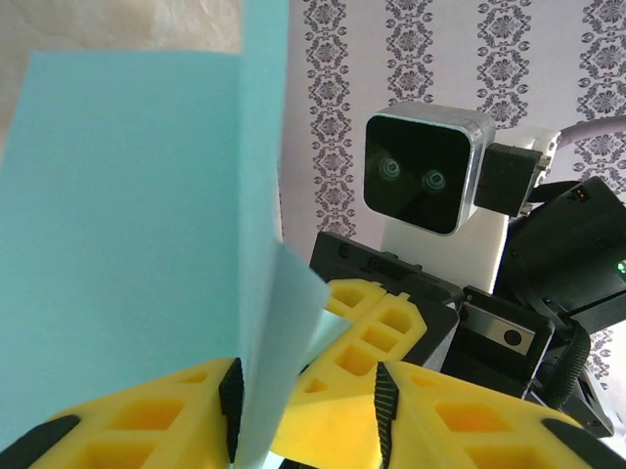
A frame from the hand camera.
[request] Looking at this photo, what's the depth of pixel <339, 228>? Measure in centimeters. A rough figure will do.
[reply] roughly 68 centimeters
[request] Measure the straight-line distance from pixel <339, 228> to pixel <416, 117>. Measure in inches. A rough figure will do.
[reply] roughly 22 inches
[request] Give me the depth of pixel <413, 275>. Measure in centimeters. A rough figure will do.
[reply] roughly 15 centimeters
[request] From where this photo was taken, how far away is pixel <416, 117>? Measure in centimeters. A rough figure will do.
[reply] roughly 13 centimeters
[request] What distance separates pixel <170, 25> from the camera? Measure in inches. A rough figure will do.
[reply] roughly 14 inches
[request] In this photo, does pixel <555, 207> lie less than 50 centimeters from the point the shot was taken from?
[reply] yep
